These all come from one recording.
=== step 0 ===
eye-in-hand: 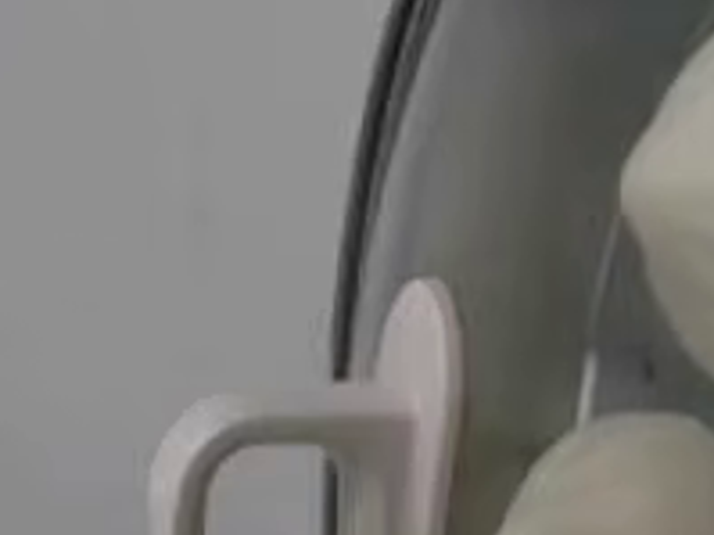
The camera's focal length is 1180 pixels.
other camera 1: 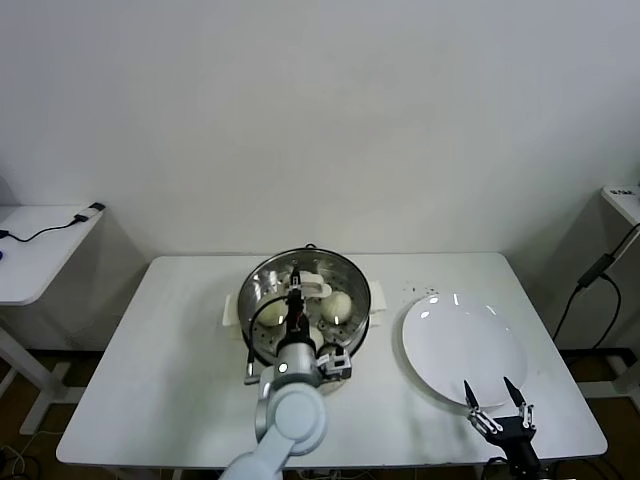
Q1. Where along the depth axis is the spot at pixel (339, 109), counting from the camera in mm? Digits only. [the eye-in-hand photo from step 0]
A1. 525

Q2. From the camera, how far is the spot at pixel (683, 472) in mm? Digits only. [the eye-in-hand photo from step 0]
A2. 268

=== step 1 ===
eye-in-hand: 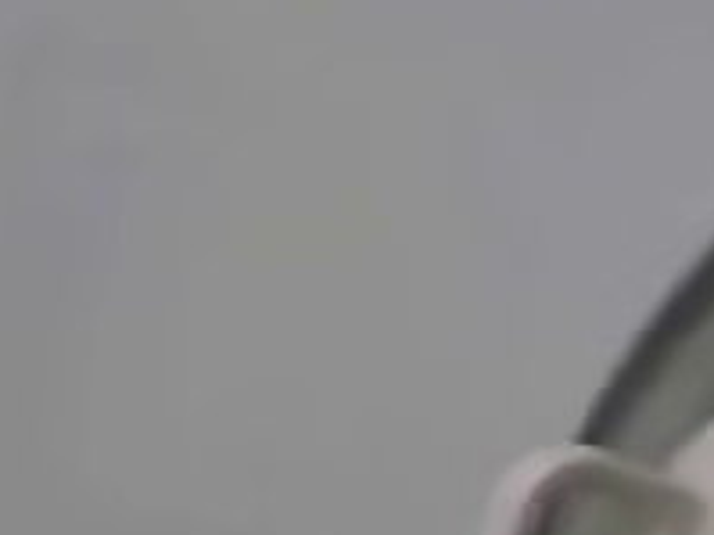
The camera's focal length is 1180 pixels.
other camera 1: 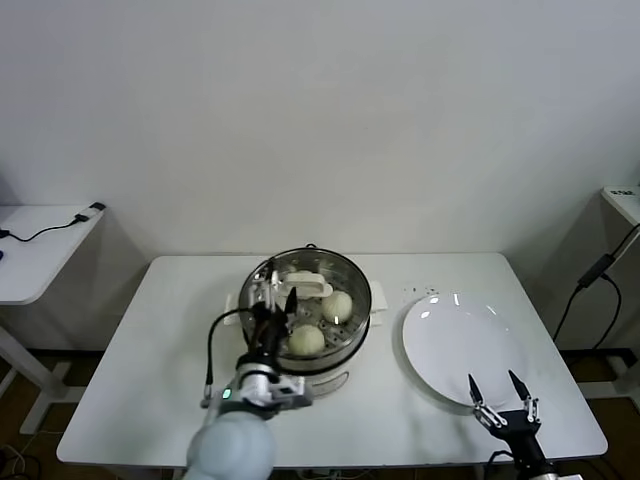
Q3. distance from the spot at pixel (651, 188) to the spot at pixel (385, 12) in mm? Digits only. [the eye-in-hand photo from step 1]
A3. 160

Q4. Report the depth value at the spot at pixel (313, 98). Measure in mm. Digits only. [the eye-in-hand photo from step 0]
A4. 522

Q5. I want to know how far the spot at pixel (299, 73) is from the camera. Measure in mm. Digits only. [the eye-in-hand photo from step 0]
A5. 520

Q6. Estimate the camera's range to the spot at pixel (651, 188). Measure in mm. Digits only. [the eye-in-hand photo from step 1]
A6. 641

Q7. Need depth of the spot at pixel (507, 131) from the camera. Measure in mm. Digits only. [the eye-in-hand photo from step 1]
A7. 628

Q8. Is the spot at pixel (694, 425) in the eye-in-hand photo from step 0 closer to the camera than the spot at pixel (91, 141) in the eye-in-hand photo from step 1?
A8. yes

